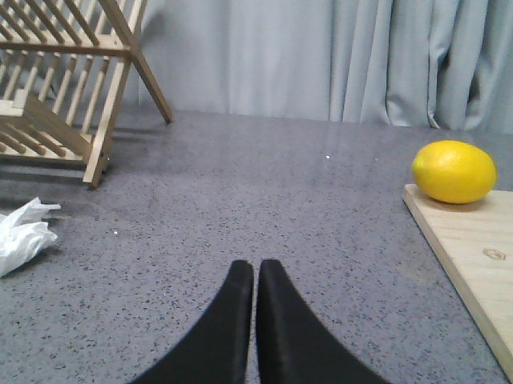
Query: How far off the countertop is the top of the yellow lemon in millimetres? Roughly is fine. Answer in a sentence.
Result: Measured up from the countertop, the highest point of the yellow lemon is at 79 mm.
